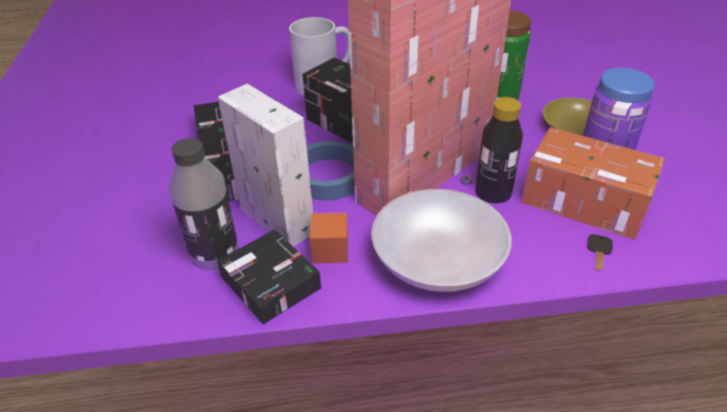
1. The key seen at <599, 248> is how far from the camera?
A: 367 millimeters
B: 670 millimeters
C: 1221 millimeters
B: 670 millimeters
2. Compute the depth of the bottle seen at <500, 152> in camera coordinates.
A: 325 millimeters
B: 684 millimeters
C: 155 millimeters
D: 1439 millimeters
B: 684 millimeters
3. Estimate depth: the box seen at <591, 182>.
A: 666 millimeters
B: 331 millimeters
A: 666 millimeters
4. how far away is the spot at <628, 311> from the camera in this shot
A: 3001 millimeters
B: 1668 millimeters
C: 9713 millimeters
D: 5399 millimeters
B: 1668 millimeters
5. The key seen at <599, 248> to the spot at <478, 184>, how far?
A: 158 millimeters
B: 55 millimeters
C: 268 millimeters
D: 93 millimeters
A: 158 millimeters
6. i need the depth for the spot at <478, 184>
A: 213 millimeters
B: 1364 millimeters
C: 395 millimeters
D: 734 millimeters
D: 734 millimeters
